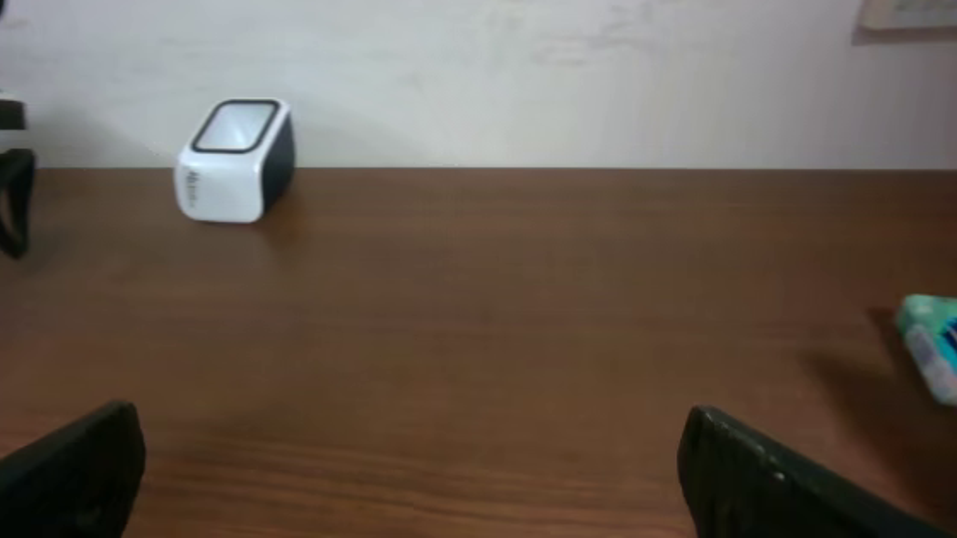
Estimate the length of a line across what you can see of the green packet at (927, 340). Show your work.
True size ≈ 5.2 cm
Opposite edges: (927, 296), (927, 385)
Size in the image = 385 - 296 = 89 px
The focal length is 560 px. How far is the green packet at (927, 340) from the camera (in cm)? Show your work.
Depth = focal length * true size / size in the image = 560 * 5.2 / 89 = 32.7 cm
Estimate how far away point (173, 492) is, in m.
0.281
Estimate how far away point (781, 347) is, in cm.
35.2
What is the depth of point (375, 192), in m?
0.587
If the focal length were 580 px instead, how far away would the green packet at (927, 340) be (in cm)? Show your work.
Depth = focal length * true size / size in the image = 580 * 5.2 / 89 = 33.9 cm
